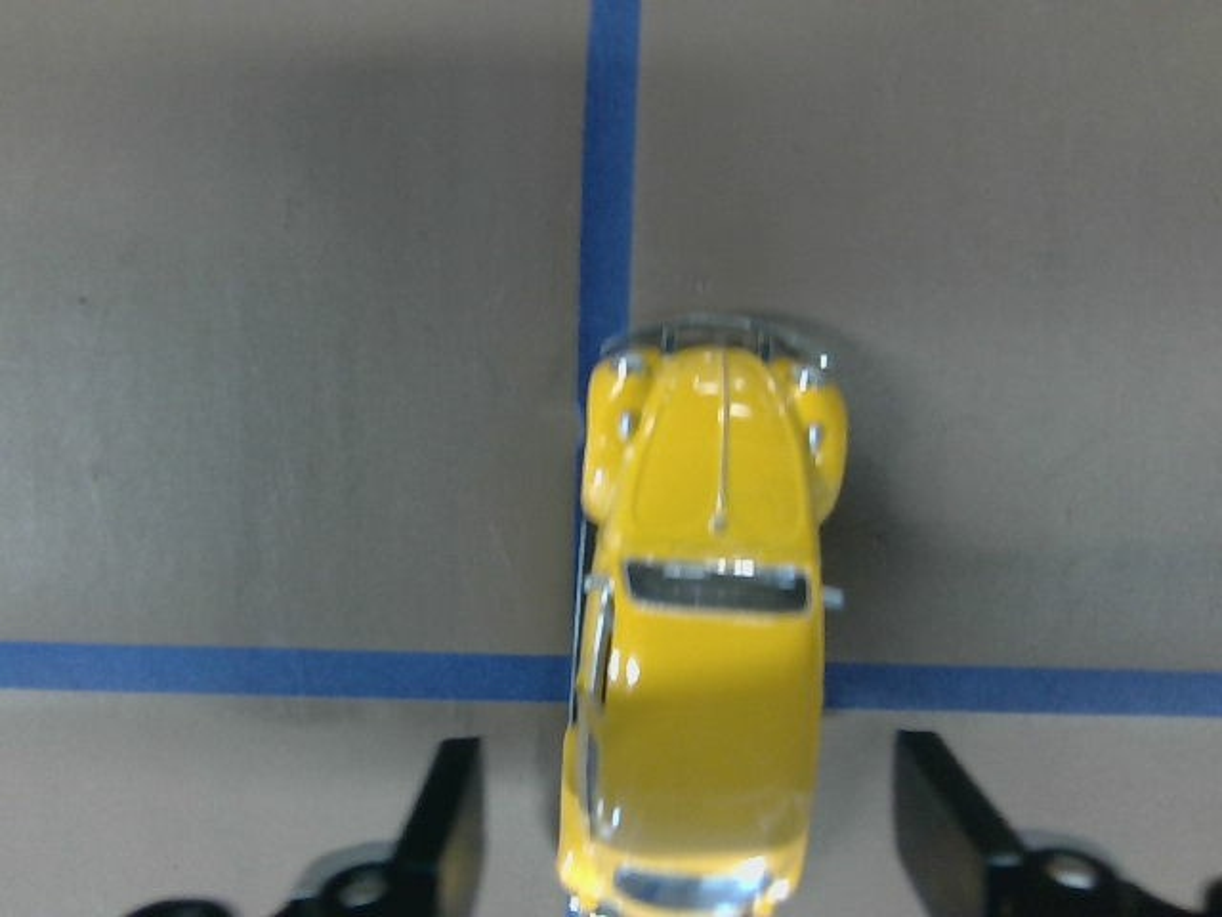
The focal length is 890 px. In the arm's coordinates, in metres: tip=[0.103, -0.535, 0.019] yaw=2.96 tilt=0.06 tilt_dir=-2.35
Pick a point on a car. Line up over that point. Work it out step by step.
Car: at (707, 633)
Spot straight below the gripper: (684, 779)
Gap right in the image ≈ 0.002 m
Gap up in the image ≈ 0.031 m
Image right, in the arm's axes = (cos(yaw), sin(yaw)) = (cos(2.96), sin(2.96)) = (-0.984, 0.181)
Image up, in the arm's axes = (-sin(yaw), cos(yaw)) = (-0.181, -0.984)
Move = gap right × image right + gap up × image up = 0.002 × (-0.984, 0.181) + 0.031 × (-0.181, -0.984) = (-0.008, -0.030) m
Goal = tip + move = (0.103, -0.535) + (-0.008, -0.030) = (0.095, -0.565) m
Distance to move = √((-0.008)² + (-0.030)²) = 0.031 m
Lined up before the move (within 0.02 m)? 0.031 ≥ 0.02, so no
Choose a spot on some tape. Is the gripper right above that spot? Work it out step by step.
Tape: at (611, 172)
Spot straight below the gripper: (684, 779)
Gap right in the image ≈ -0.010 m
Gap up in the image ≈ 0.113 m
Image right, in the arm's axes = (cos(yaw), sin(yaw)) = (cos(2.96), sin(2.96)) = (-0.984, 0.181)
Image up, in the arm's axes = (-sin(yaw), cos(yaw)) = (-0.181, -0.984)
Move = gap right × image right + gap up × image up = -0.010 × (-0.984, 0.181) + 0.113 × (-0.181, -0.984) = (-0.011, -0.113) m
Goal = tip + move = (0.103, -0.535) + (-0.011, -0.113) = (0.092, -0.648) m
Distance to move = √((-0.011)² + (-0.113)²) = 0.114 m
Lined up (within 0.02 m)? 0.114 ≥ 0.02, so no
